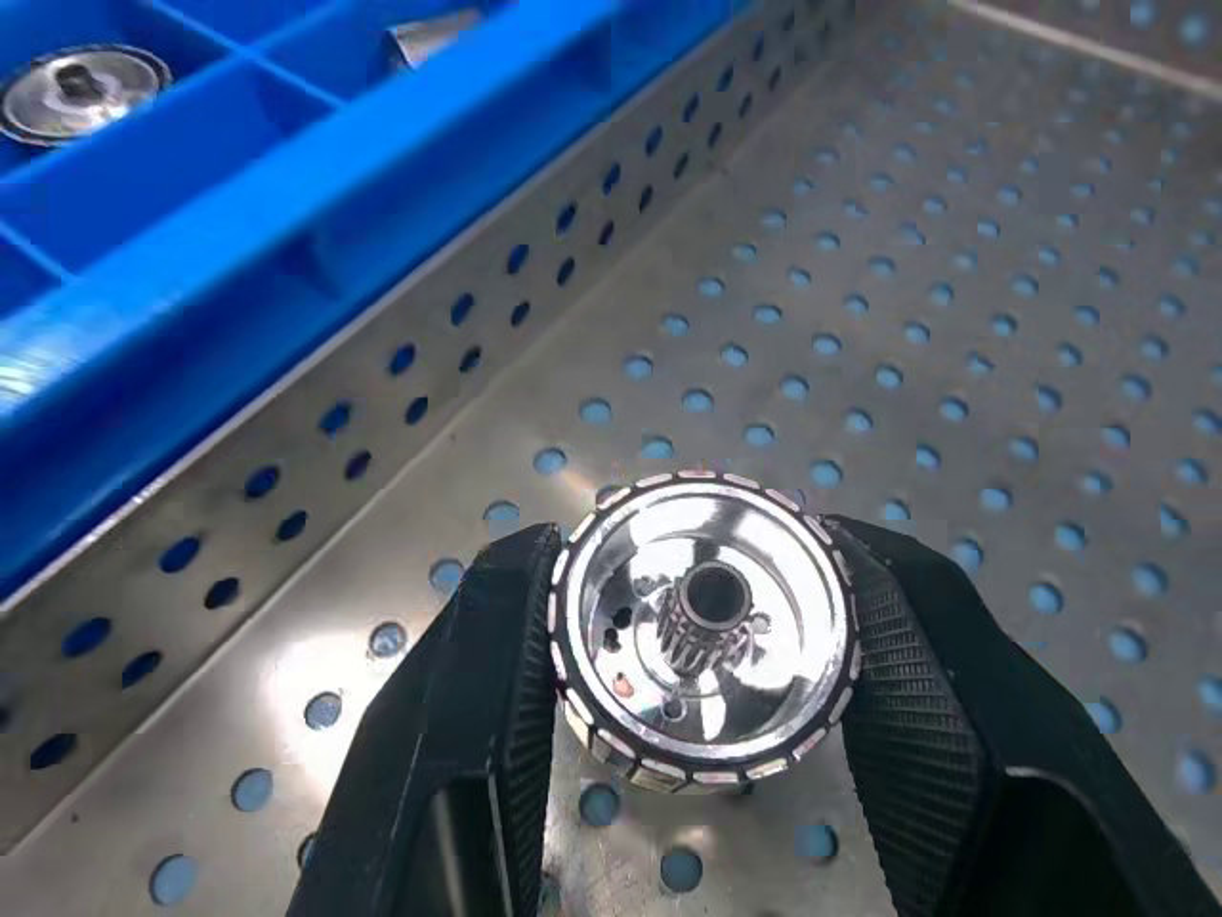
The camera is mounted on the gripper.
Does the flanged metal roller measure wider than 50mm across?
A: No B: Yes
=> A: No
